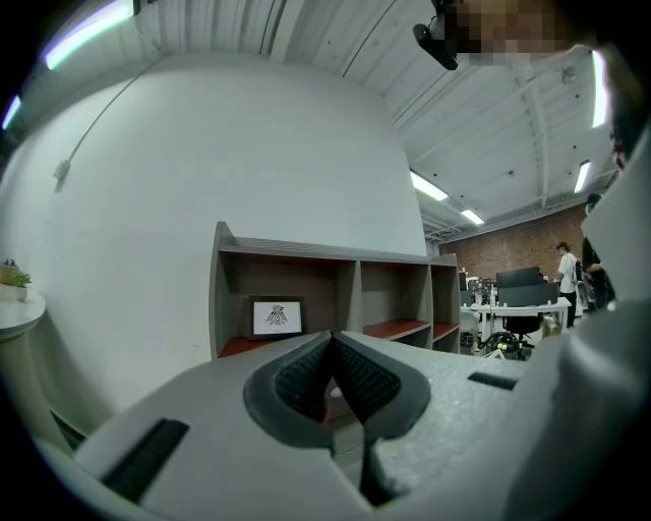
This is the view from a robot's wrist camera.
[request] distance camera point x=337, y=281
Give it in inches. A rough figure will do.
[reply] 18
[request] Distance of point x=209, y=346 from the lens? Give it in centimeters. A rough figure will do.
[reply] 31
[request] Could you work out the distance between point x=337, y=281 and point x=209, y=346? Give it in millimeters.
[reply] 403
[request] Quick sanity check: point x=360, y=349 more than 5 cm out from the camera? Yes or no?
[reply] yes
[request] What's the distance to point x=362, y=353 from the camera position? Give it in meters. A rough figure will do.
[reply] 0.08
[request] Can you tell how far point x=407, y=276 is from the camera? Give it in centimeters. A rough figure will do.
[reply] 56
